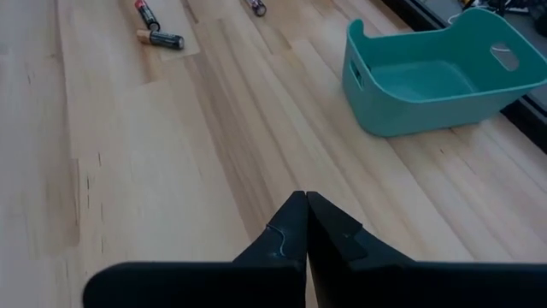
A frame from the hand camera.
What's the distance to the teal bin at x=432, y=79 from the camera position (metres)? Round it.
0.29 m
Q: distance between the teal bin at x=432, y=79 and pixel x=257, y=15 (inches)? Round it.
8 in
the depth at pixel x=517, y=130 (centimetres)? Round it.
26 cm
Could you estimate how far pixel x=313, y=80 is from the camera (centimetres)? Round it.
28 cm
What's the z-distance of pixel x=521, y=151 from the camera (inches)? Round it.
10 in
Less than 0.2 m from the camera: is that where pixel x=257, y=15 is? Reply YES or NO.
NO
